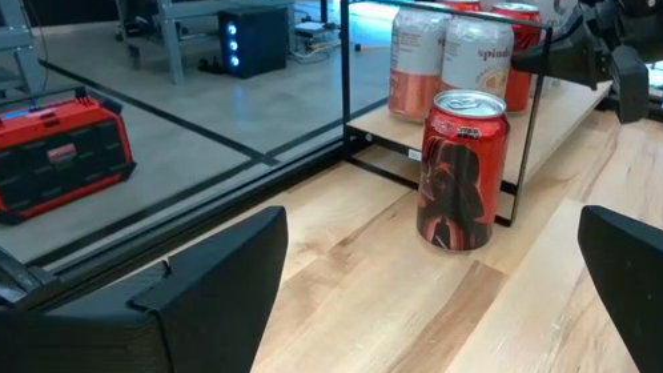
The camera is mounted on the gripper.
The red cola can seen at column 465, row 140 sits 19.4 centimetres from the gripper's fingertips.
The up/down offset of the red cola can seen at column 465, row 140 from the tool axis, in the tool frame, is 4.1 centimetres down.
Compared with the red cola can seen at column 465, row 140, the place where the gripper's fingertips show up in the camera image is lower.
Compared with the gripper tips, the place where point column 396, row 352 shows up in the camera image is lower.
